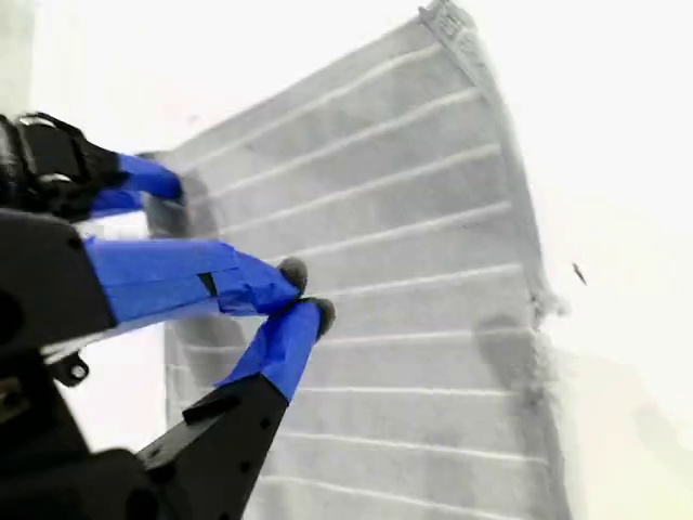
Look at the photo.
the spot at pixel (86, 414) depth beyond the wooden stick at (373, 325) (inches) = Not found.
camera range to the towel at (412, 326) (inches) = 9.1
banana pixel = Banana not visible.
